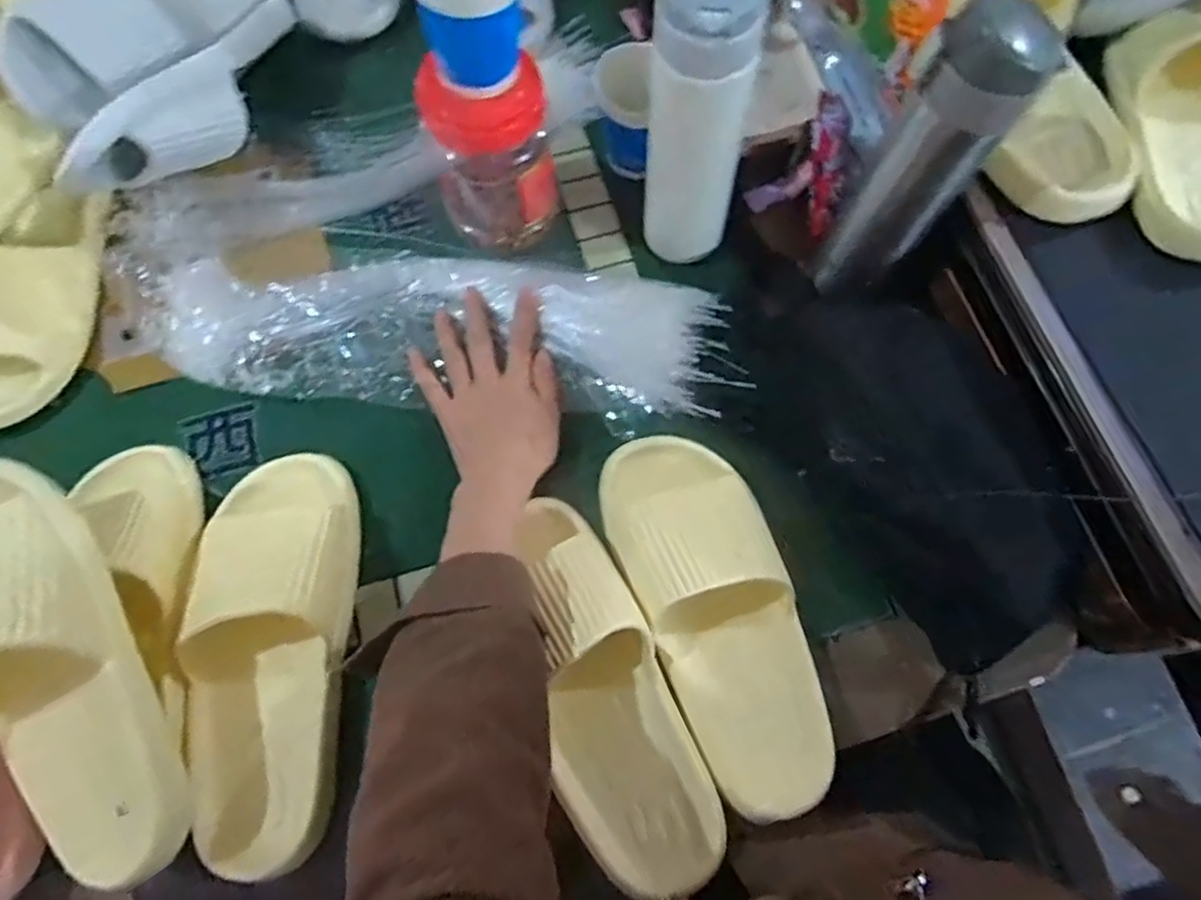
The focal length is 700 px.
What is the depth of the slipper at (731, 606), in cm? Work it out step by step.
Edge pixels: (640, 437), (806, 813)
Real size across the view ≈ 26.5 cm
Size in pixels = √((806 − 640)² + (813 − 437)²) = 411 px
Distance from the camera = focal length × real size / size in pixels = 700 × 26.5 / 411 = 45.1 cm
